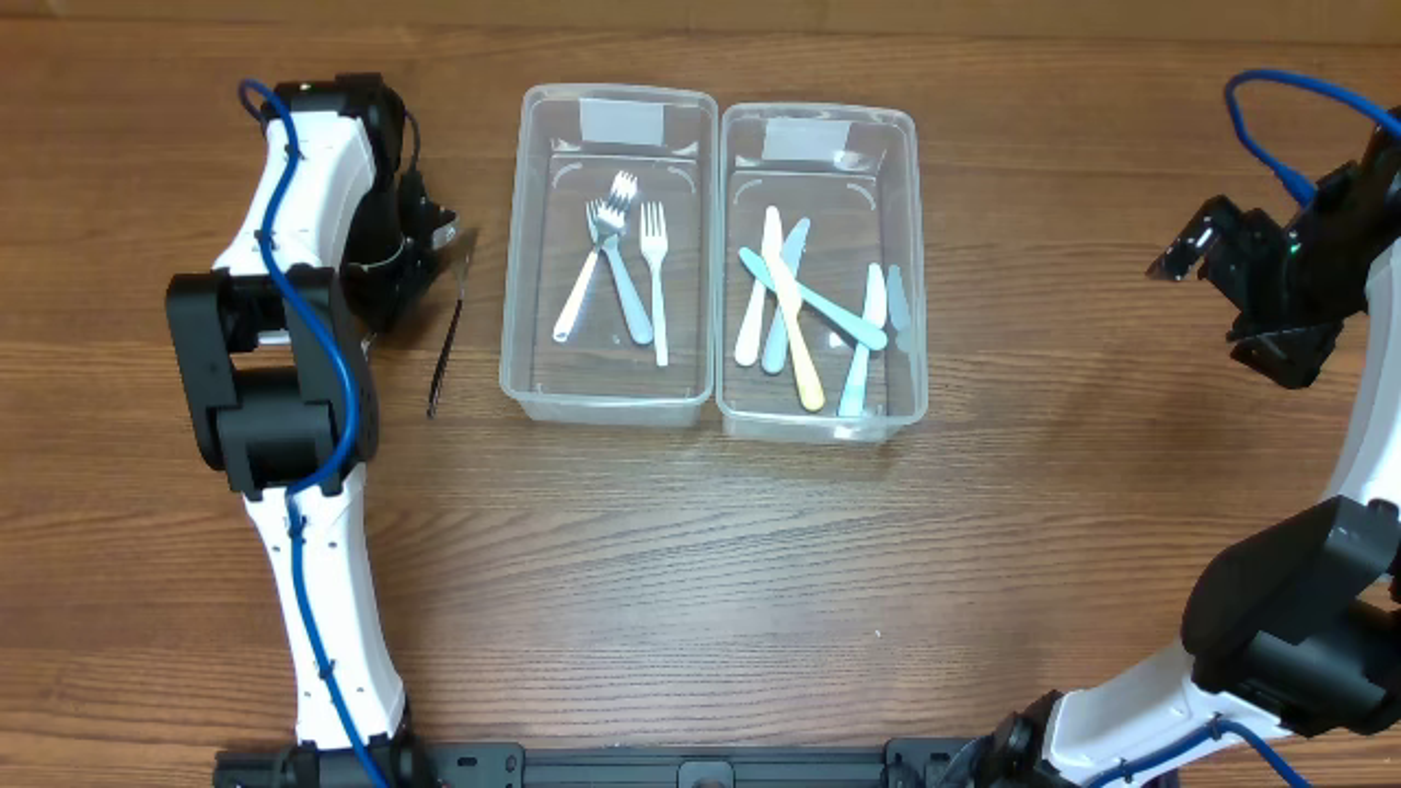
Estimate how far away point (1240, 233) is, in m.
0.70
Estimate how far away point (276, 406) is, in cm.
58.7
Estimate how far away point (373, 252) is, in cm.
82.5
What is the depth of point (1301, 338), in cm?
69.8
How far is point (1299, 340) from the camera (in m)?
0.70
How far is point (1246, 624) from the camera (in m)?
0.48
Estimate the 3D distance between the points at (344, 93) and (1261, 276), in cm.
65.3
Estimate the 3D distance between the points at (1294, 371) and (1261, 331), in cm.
4.6
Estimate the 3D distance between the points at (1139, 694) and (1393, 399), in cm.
22.3
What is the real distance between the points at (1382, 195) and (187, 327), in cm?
66.3
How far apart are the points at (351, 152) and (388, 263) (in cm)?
16.8
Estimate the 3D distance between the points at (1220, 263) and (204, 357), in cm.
65.9
